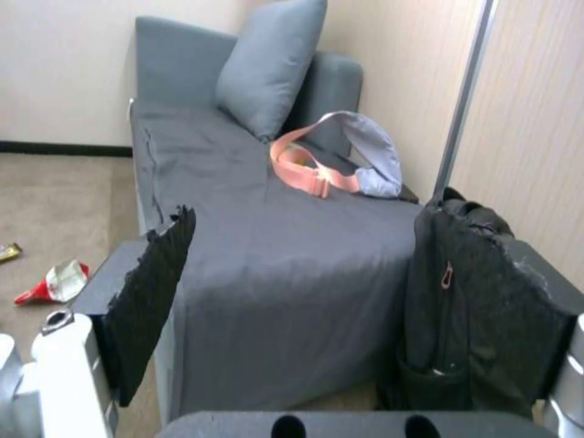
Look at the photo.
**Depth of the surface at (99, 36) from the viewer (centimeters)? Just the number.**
149.8

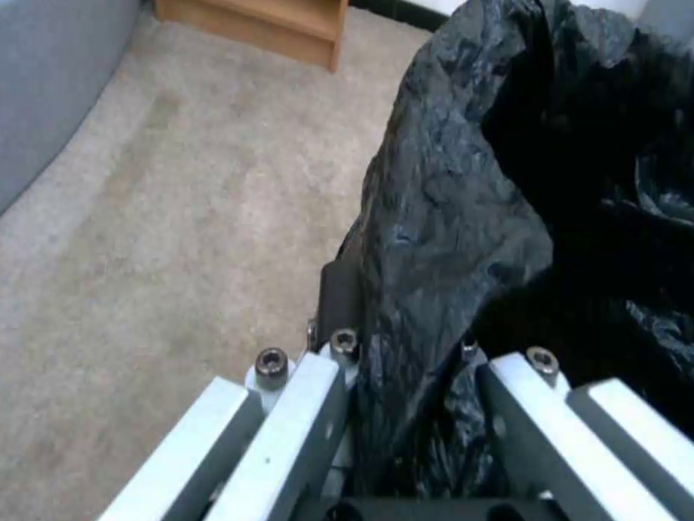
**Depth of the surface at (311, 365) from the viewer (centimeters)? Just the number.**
9.4

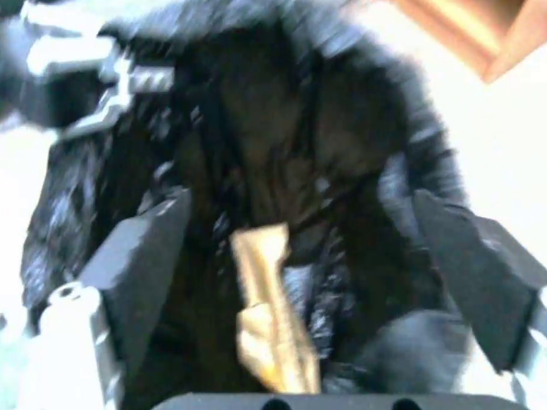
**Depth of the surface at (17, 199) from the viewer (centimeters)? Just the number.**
60.8

